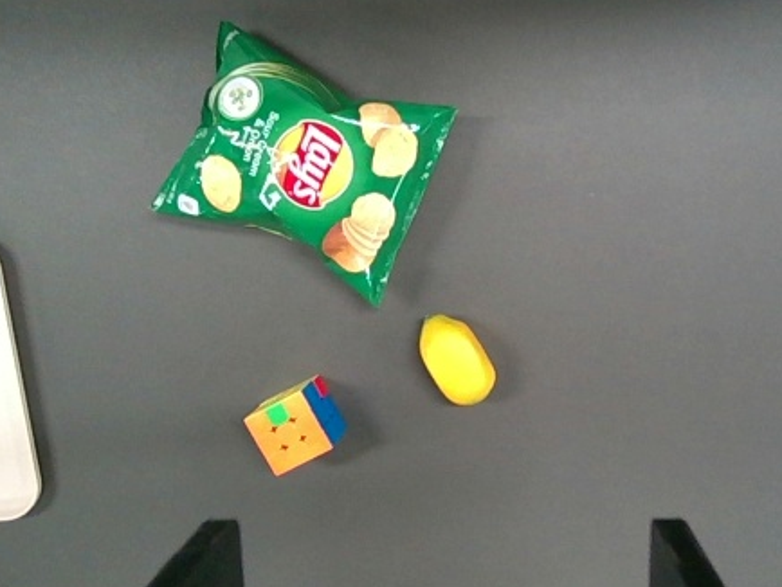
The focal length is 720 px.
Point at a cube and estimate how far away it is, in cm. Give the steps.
Pixel: (296, 427)
Endpoints: (255, 447), (336, 407)
Size in pixels = √((336 - 255)² + (447 - 407)²) = 90 px
Real size ≈ 6.9 cm
Distance = focal length · real size / size in pixels = 720 · 6.9 / 90 = 55.2 cm
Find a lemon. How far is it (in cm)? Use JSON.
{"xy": [458, 359], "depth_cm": 56.2}
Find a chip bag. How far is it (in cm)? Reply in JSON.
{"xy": [303, 182], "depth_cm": 52.7}
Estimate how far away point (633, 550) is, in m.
0.644
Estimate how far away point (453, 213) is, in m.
0.584
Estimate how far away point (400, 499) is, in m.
0.621
